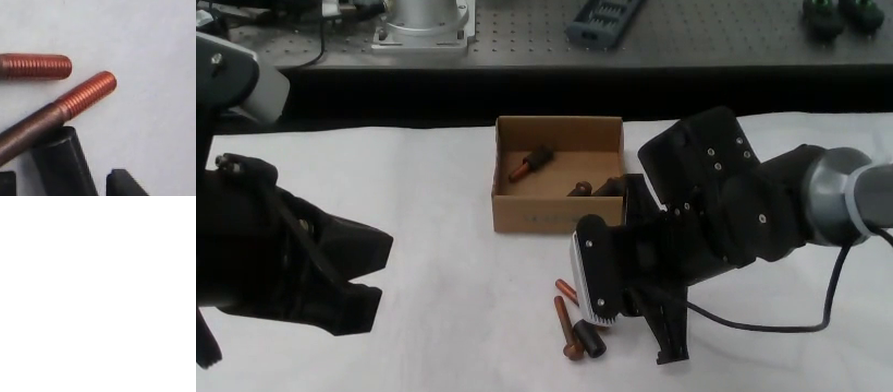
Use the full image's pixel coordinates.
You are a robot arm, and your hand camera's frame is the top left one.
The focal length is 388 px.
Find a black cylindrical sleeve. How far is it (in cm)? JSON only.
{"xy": [67, 177], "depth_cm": 13.1}
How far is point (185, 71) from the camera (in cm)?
17.6
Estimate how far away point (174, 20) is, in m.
0.17
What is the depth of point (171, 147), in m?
0.17
